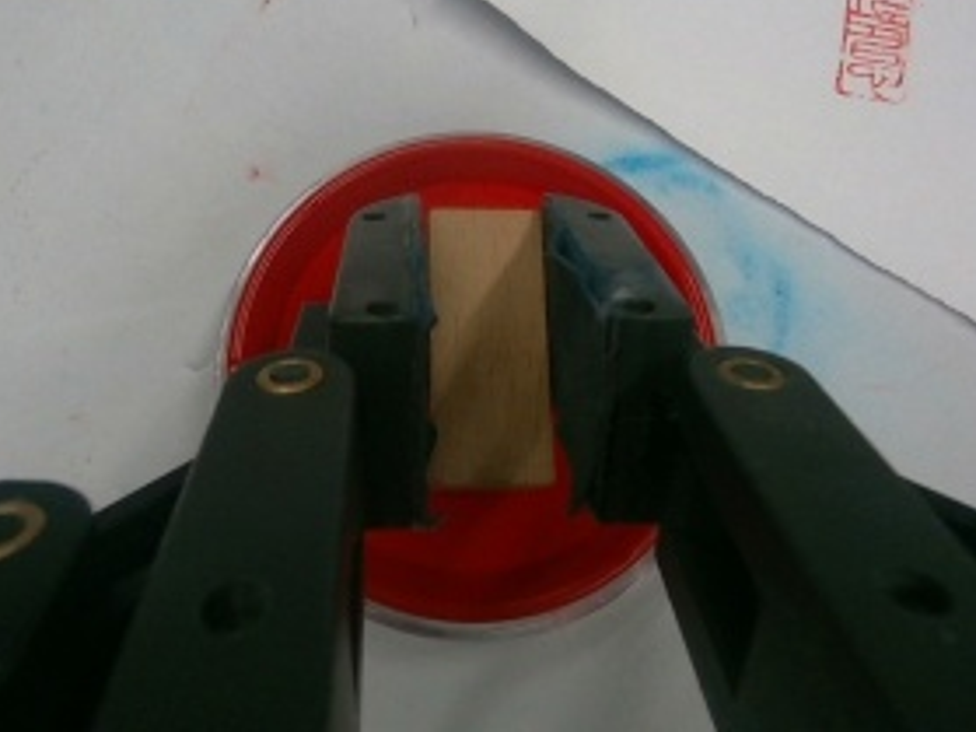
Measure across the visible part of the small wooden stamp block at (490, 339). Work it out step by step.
Real size ~ 3.6 cm
Edges: (489, 211), (493, 487)
Apparent size = sqrt((493 - 489)**2 + (487 - 211)**2) = 276 px
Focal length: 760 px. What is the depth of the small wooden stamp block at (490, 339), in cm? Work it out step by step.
Depth = focal length * real size / apparent size = 760 * 3.6 / 276 = 9.9 cm
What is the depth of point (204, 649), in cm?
4.8
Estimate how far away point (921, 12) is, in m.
0.147
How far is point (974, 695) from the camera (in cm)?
4.5
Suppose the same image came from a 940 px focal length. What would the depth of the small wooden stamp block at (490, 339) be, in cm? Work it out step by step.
Depth = focal length * real size / apparent size = 940 * 3.6 / 276 = 12.3 cm
